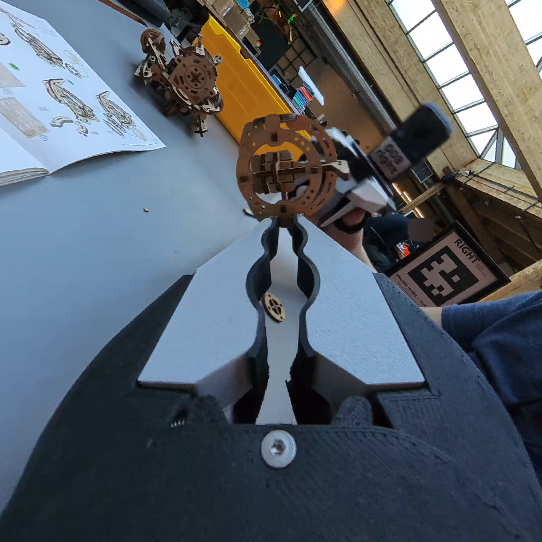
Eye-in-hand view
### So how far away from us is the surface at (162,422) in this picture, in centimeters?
6.2 cm.

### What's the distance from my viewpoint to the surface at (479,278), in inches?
34.7 in.

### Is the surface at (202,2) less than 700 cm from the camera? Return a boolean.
True

